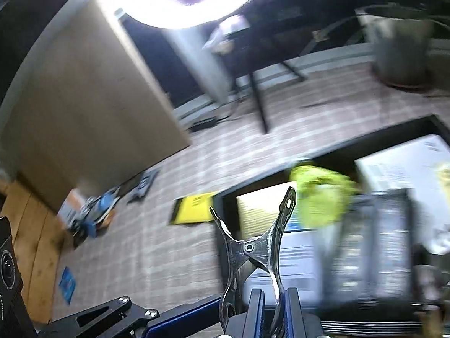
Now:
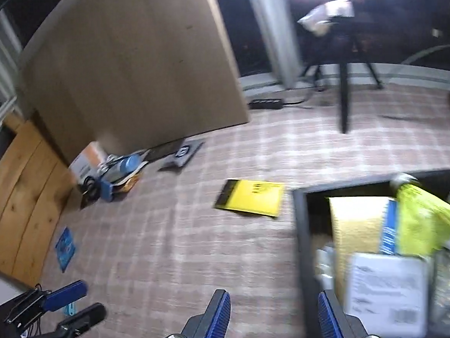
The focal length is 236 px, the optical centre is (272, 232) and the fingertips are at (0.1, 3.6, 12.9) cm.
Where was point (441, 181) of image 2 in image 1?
[343, 152]
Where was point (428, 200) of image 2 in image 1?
[313, 175]
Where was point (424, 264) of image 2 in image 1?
[317, 235]
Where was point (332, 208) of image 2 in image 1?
[239, 204]
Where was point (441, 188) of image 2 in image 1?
[344, 159]
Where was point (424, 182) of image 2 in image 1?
[322, 158]
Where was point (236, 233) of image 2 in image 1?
[184, 241]
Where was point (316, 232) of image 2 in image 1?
[235, 226]
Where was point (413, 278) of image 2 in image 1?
[305, 248]
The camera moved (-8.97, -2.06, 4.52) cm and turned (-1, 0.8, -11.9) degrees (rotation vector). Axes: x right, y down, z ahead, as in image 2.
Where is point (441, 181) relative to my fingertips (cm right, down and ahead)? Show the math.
Match in image 1: (343, 152)
Lens distortion: too large to triangulate
Depth by eye ~ 21.3 cm
Right of the camera ~ 19.2 cm
Down from the camera ~ -5.8 cm
From the fingertips = (right, down, depth) - fingertips = (19.2, -5.8, 21.3) - (0.1, 3.6, 12.9) = (19.1, -9.4, 8.4) cm
Is that point where the fingertips would close? no
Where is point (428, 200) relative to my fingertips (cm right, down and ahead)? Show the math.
Match in image 1: (313, 175)
Lens distortion: too large to triangulate
Depth by eye ~ 17.7 cm
Right of the camera ~ 13.9 cm
Down from the camera ~ -2.9 cm
From the fingertips = (right, down, depth) - fingertips = (13.9, -2.9, 17.7) - (0.1, 3.6, 12.9) = (13.8, -6.5, 4.8) cm
Is that point where the fingertips would close? no
